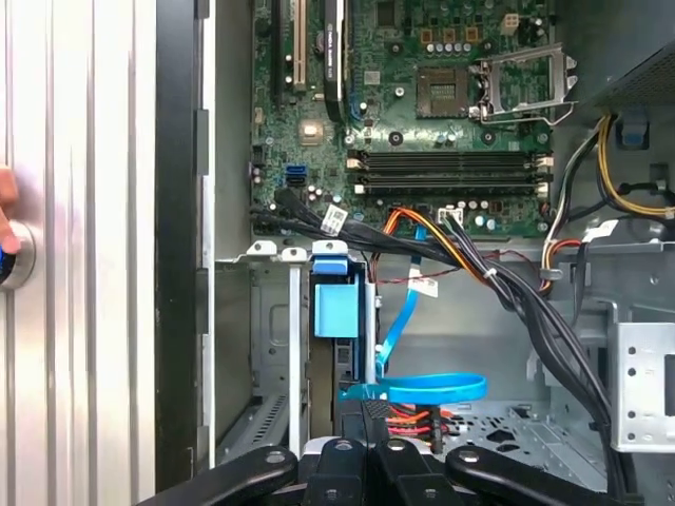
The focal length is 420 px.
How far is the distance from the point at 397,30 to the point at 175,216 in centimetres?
25.9

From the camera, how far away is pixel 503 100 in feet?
1.100

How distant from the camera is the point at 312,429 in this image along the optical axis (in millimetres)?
211

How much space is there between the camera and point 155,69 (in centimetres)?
19.6

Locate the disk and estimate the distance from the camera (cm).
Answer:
(338, 310), 20.7 cm

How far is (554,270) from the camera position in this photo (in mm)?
306

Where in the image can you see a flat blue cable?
(427, 389)

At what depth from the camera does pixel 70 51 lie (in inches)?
15.14

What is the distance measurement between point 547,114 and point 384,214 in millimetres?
147

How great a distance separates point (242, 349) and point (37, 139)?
0.279 m

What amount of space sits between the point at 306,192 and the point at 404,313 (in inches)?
5.11

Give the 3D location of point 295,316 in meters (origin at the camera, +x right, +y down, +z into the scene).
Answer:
(-0.020, 0.030, 0.211)

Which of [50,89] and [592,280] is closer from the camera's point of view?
[592,280]

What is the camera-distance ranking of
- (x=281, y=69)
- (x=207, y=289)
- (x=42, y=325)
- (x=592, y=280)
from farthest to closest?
(x=42, y=325) → (x=281, y=69) → (x=592, y=280) → (x=207, y=289)

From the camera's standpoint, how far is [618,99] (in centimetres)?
29.1

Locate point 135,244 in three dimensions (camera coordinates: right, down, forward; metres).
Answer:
(-0.182, -0.013, 0.379)

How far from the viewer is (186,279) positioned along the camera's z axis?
7.68 inches

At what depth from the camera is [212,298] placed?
0.199 meters

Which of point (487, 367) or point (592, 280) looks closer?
point (592, 280)
